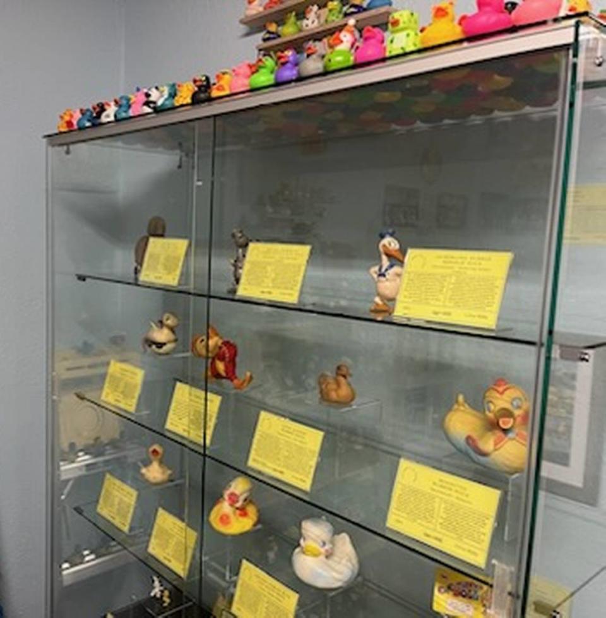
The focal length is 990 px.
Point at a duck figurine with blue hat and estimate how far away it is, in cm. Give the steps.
Location: (387, 272)
Edges: (384, 313), (391, 230)
Size in pixels = sqrt((391 - 384)^2 + (313 - 230)^2) = 83 px
Real size ≈ 17.0 cm
Depth = focal length * real size / size in pixels = 990 * 17.0 / 83 = 202.8 cm
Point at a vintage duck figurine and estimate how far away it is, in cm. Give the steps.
Location: (493, 427)
Edges: (478, 463), (510, 383)
Size in pixels = sqrt((510 - 478)^2 + (463 - 383)^2) = 86 px
Real size ≈ 15.5 cm
Depth = focal length * real size / size in pixels = 990 * 15.5 / 86 = 178.4 cm
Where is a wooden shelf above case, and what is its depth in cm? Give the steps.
Location: (327, 29)
Edges: (258, 49), (394, 10)
Size in pixels = sqrt((394 - 258)^2 + (49 - 10)^2) = 141 px
Real size ≈ 33.0 cm
Depth = focal length * real size / size in pixels = 990 * 33.0 / 141 = 231.7 cm
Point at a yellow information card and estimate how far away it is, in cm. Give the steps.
Location: (454, 286)
Edges: (399, 290), (505, 281)
Size in pixels = sqrt((505 - 399)^2 + (290 - 281)^2) = 106 px
Real size ≈ 19.4 cm
Depth = focal length * real size / size in pixels = 990 * 19.4 / 106 = 181.2 cm
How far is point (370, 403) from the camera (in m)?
2.292
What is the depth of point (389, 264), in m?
2.014
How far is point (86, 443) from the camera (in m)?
2.898
